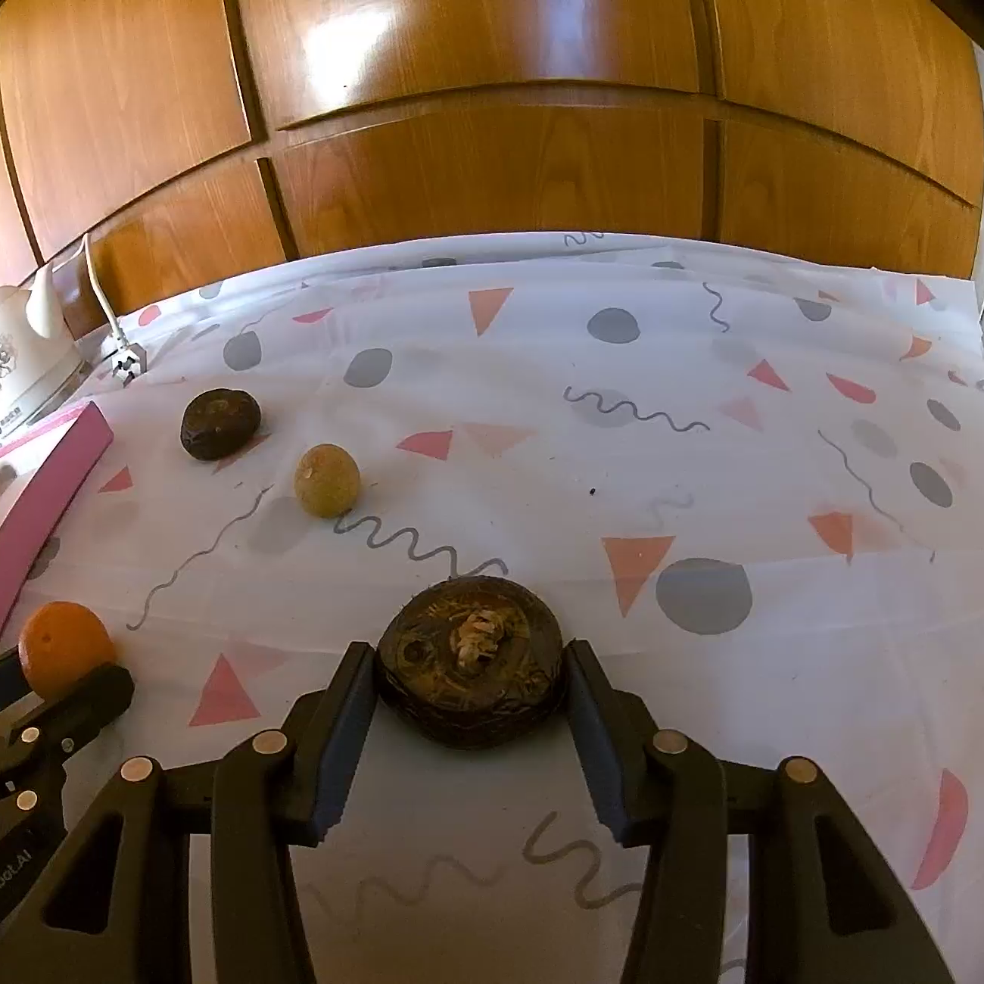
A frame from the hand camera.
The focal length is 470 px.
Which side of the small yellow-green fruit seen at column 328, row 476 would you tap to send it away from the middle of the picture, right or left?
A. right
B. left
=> A
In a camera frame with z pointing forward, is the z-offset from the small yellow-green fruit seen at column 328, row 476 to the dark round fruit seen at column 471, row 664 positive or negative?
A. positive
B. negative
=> B
